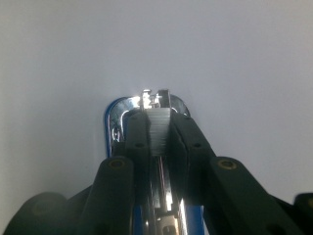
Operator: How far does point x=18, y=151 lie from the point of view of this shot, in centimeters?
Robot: About 13.1 cm.
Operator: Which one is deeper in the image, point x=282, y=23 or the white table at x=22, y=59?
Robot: Point x=282, y=23.
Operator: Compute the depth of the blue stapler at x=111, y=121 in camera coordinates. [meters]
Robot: About 0.128 m.
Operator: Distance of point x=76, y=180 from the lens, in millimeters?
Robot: About 134 mm.
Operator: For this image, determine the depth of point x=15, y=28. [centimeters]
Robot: About 14.7 cm.
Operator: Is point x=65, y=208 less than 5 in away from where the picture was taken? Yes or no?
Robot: Yes.
